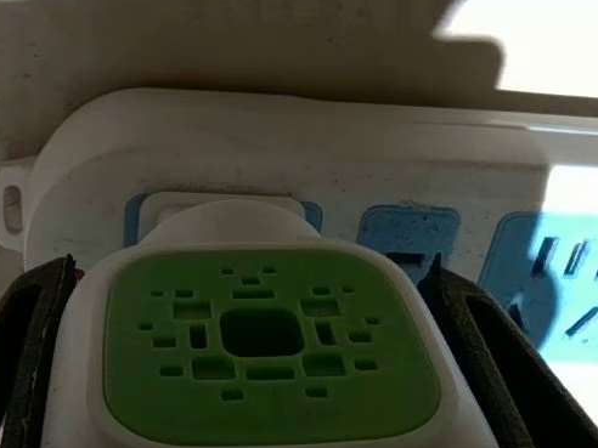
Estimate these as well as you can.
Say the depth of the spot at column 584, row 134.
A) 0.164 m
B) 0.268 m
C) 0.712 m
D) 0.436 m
A
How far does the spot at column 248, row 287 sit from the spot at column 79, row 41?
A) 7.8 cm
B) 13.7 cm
A
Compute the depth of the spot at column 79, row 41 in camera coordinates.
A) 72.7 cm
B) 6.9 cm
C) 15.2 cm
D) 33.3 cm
C
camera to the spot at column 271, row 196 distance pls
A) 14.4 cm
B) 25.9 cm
A
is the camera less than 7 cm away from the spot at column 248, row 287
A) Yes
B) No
B
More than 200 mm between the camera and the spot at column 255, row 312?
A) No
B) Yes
A
